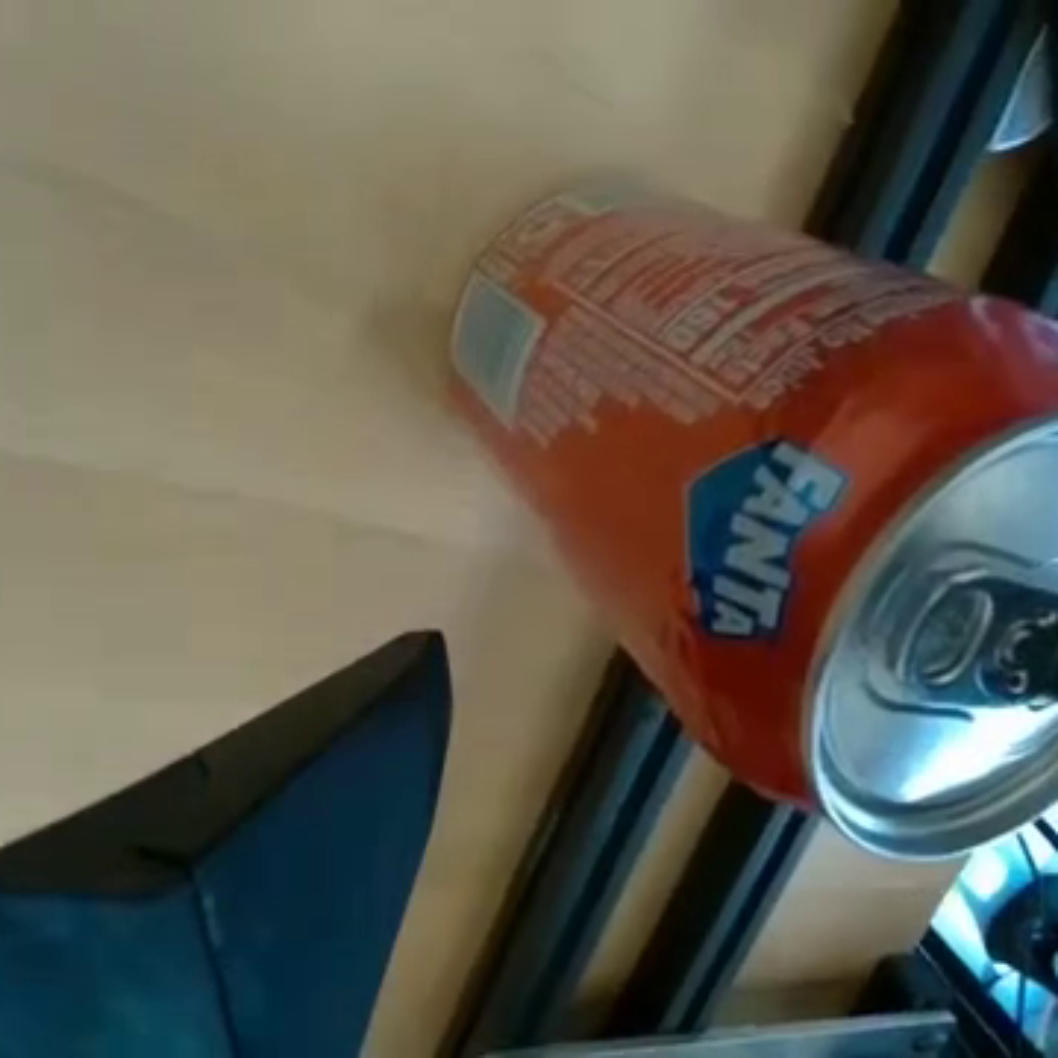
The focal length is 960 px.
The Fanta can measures 2.2 inches across.
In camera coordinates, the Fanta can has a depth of 3.6 inches.
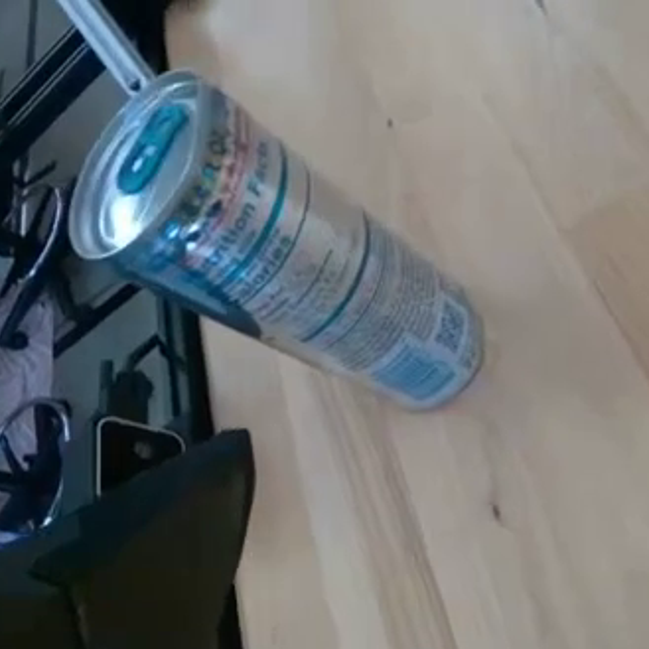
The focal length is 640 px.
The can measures 1.9 inches across.
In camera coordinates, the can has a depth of 6.4 inches.
